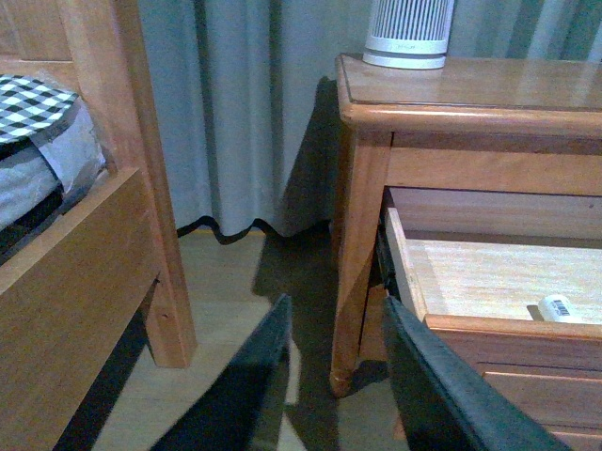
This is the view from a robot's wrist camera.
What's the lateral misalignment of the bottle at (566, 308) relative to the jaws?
right by 9.3 inches
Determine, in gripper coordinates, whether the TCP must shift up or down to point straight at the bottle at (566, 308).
down
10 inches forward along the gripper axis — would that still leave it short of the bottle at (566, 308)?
no
